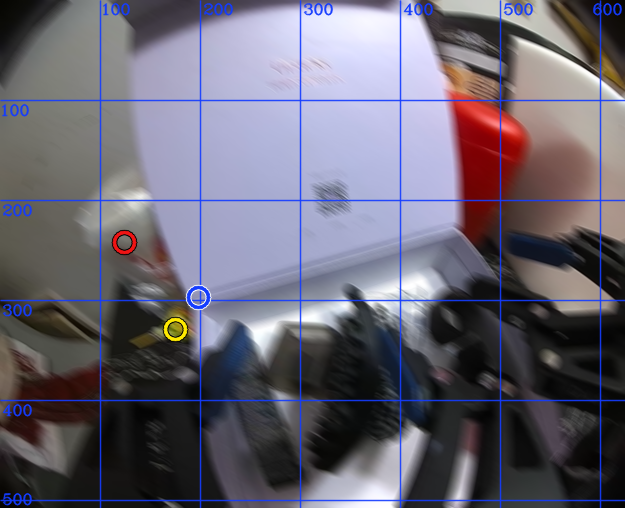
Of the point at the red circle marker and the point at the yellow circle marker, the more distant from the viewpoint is the point at the yellow circle marker.
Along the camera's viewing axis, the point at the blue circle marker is 15.3 cm out.
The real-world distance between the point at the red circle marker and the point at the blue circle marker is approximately 6.6 cm.
